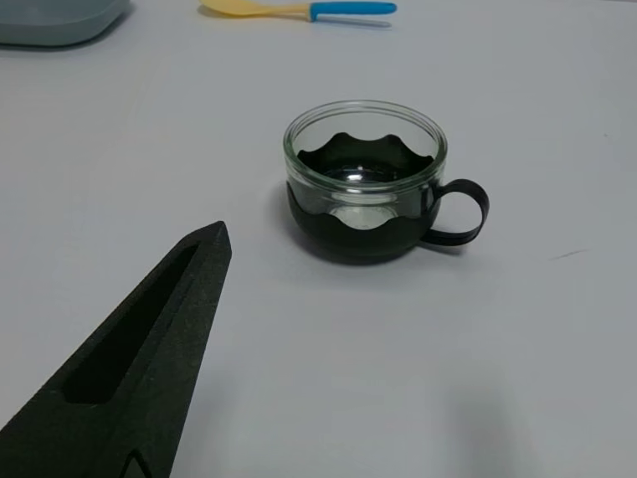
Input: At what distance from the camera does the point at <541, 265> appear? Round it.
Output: The camera is 0.26m from the point at <541, 265>.
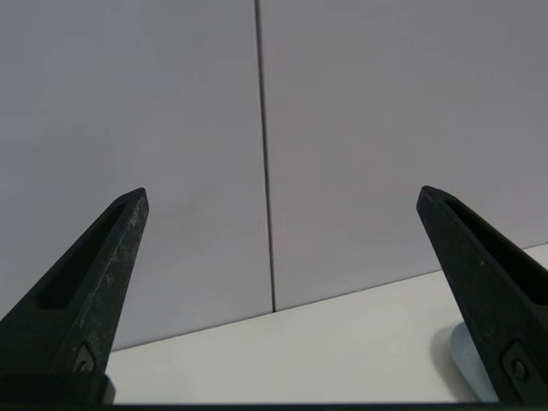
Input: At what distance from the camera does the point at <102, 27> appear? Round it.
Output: The camera is 0.23m from the point at <102, 27>.
